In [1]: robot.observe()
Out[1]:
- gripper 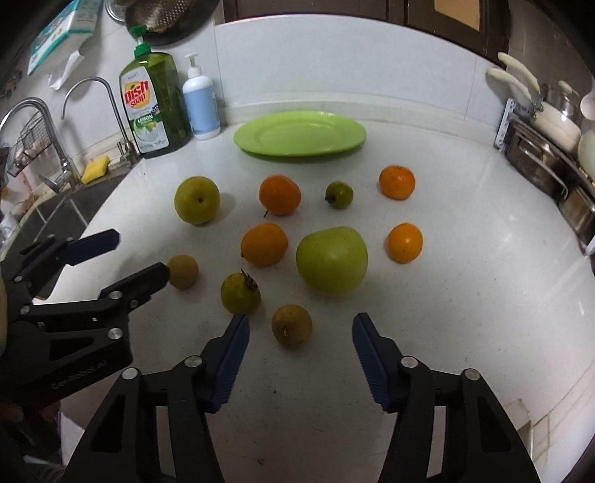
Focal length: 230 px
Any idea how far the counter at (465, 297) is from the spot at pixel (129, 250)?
I get 13.3 in.

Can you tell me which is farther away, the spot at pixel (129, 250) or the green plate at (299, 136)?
Looks like the green plate at (299, 136).

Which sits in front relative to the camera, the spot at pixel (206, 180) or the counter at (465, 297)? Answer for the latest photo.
The counter at (465, 297) is closer to the camera.

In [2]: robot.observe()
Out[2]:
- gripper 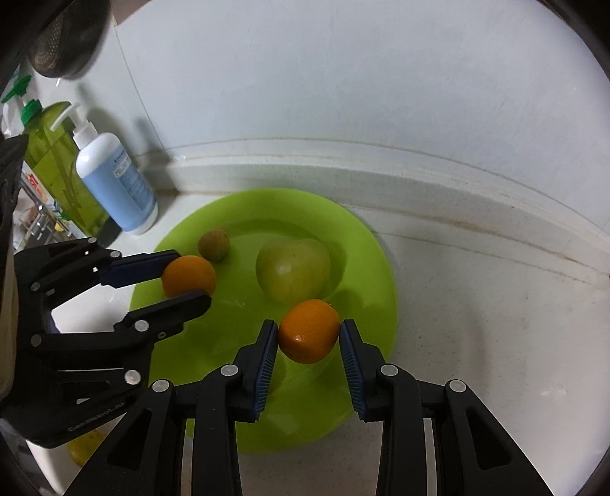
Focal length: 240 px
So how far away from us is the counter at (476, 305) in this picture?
Depth: 6.2 in.

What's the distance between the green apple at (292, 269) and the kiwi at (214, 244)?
About 3.2 in.

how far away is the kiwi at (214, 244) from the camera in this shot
It's 7.1 in away.

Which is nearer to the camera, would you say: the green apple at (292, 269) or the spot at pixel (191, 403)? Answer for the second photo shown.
The spot at pixel (191, 403) sits closer.

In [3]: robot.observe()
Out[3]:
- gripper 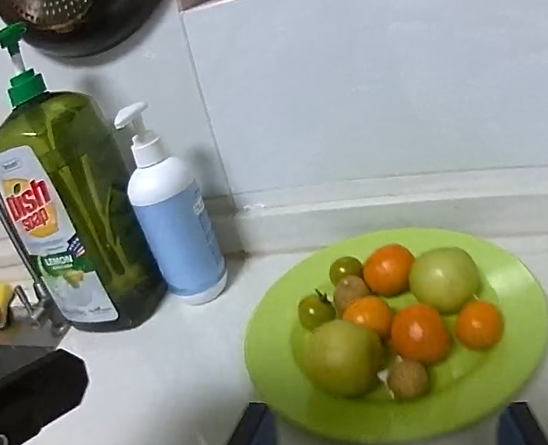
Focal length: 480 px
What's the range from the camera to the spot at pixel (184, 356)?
Approximately 15.0 in.

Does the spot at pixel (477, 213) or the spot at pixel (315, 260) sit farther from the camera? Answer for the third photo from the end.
That would be the spot at pixel (477, 213).

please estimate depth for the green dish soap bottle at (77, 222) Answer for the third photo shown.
Looks like 15.0 in.

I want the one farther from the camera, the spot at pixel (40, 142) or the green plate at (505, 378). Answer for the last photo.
I'd go with the spot at pixel (40, 142).

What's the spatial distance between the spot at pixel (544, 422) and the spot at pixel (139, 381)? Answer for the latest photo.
Around 12.0 in.

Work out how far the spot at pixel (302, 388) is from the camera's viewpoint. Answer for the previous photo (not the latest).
Roughly 5.3 in.

